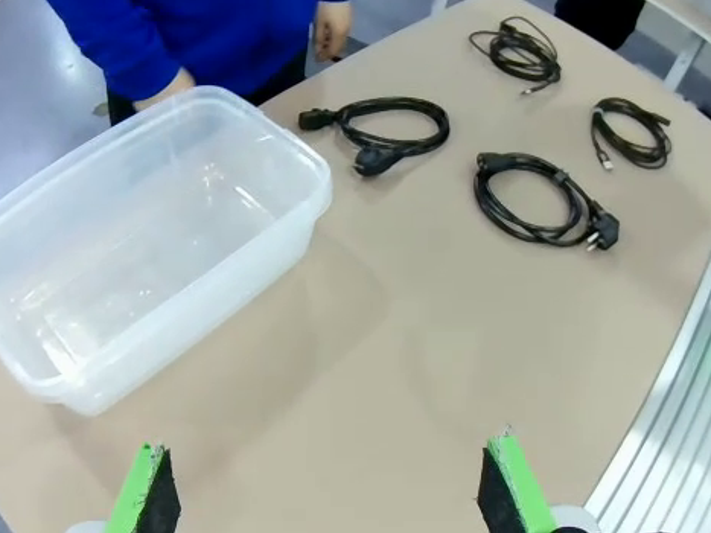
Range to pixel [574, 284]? 61.4 cm
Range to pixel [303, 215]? 47.6 cm
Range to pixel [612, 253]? 65.2 cm
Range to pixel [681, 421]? 69.1 cm
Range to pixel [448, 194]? 66.7 cm
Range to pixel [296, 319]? 54.3 cm
